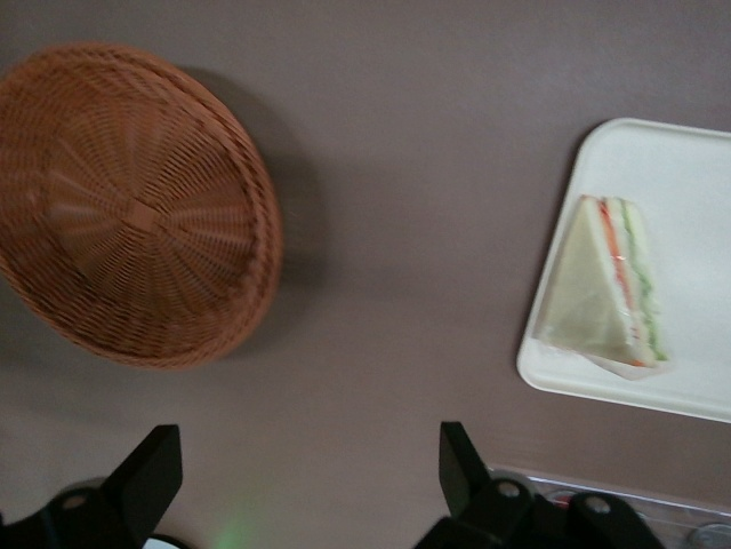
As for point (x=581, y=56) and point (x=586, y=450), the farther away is point (x=586, y=450).
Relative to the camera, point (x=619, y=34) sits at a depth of 350 mm.
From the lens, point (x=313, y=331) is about 473 mm away.
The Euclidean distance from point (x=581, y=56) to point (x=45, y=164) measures 495 mm.
